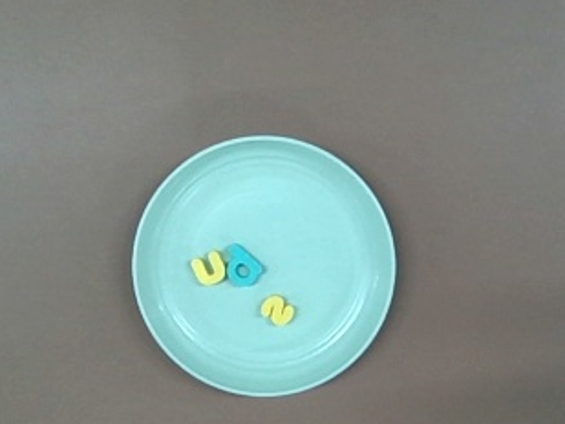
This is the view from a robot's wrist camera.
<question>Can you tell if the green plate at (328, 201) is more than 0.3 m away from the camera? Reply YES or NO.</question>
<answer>YES</answer>
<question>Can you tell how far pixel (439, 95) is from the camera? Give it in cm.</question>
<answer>approx. 54.7 cm</answer>
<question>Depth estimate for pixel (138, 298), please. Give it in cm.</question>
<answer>approx. 53.2 cm</answer>
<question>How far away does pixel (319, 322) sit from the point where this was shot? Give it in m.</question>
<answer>approx. 0.552 m</answer>
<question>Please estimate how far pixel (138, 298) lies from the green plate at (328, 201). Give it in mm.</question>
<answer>approx. 161 mm</answer>
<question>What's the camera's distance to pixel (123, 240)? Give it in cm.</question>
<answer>approx. 55.9 cm</answer>
